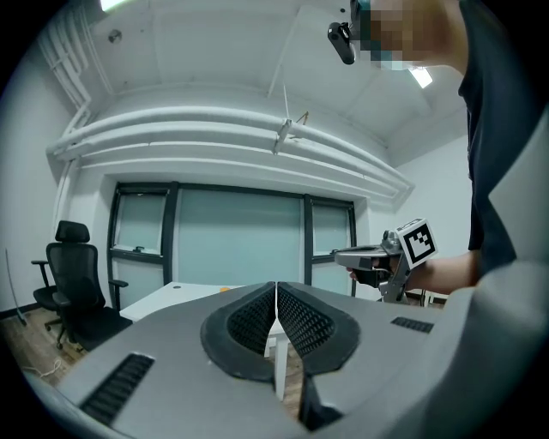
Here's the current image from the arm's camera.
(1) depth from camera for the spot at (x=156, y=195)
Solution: 1.25 metres
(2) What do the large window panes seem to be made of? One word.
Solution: glass
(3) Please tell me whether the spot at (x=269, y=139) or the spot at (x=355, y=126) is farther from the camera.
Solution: The spot at (x=355, y=126)
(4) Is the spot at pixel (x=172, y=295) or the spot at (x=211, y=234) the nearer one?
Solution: The spot at pixel (x=172, y=295)
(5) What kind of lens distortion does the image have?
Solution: fisheye, with dark corners
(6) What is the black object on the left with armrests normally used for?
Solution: sitting on
